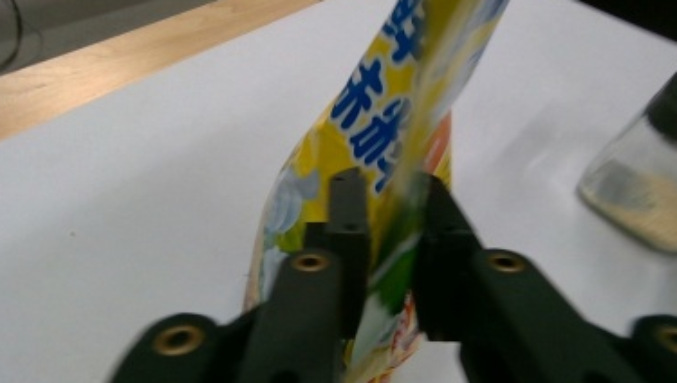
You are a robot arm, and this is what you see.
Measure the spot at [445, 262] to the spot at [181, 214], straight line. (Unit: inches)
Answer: 6.7 in
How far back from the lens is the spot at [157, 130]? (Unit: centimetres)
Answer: 24.6 cm
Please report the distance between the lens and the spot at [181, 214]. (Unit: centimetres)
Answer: 21.1 cm
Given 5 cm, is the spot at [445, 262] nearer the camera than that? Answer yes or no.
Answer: no
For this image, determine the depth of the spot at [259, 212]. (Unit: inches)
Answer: 8.7 in
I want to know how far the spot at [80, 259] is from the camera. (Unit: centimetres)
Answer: 18.7 cm
